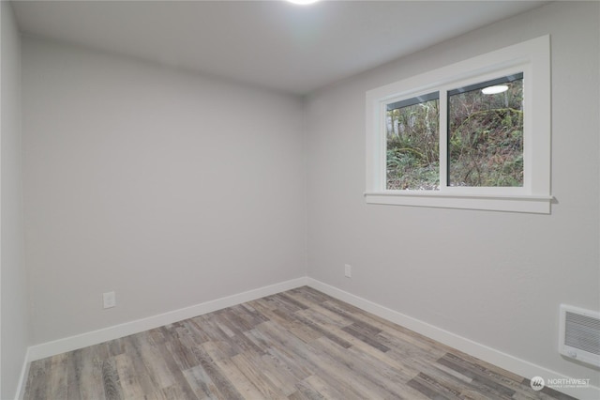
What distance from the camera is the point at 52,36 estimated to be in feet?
7.16

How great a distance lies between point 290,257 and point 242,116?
1765mm

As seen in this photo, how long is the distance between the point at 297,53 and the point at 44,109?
6.59 ft

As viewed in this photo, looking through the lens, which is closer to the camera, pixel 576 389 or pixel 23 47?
pixel 576 389

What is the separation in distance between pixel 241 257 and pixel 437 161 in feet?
7.21

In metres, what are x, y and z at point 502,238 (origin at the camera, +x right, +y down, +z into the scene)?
(1.42, 0.27, 2.07)

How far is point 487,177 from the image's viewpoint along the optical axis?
225 centimetres

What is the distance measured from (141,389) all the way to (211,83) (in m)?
2.65

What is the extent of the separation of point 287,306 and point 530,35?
300 cm

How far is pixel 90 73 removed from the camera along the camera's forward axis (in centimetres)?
239

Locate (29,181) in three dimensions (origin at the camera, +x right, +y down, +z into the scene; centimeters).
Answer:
(-199, -13, 218)

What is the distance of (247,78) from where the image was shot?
121 inches

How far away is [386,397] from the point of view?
5.88 ft

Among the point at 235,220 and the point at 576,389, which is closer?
the point at 576,389

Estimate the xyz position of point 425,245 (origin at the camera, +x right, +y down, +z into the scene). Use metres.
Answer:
(1.07, 0.39, 2.52)

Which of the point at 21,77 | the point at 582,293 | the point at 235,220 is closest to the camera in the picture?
the point at 582,293

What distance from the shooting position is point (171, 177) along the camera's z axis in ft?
9.14

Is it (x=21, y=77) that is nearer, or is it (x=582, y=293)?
(x=582, y=293)

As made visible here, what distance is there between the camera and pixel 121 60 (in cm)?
252

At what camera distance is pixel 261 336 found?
8.31ft

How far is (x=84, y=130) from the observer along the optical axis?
2375 millimetres

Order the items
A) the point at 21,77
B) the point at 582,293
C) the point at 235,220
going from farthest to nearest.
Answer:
the point at 235,220 > the point at 21,77 > the point at 582,293

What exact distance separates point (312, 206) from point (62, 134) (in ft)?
8.26
